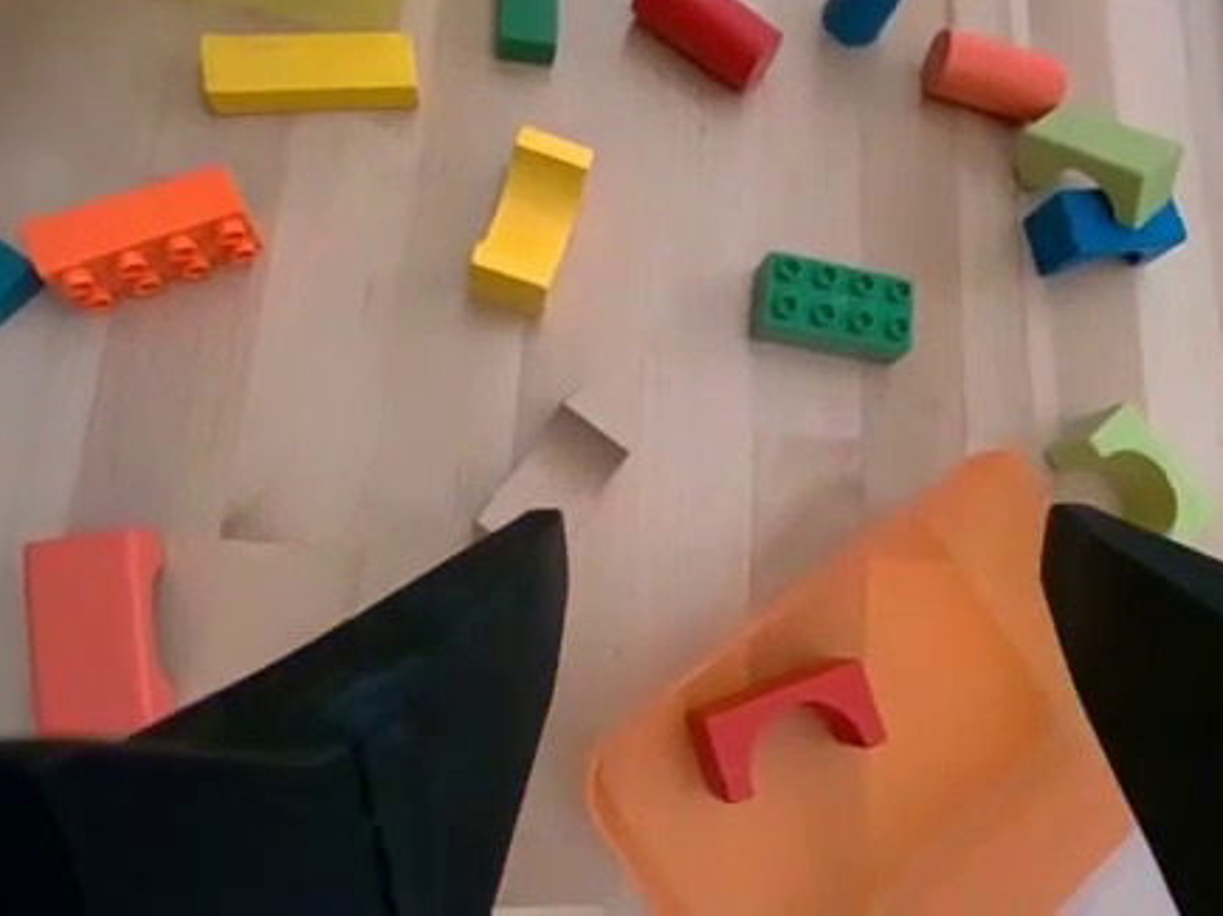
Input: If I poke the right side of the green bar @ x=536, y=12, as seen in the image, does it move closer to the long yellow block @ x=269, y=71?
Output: yes
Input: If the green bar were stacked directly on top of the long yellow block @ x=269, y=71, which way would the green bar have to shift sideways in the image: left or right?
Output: left
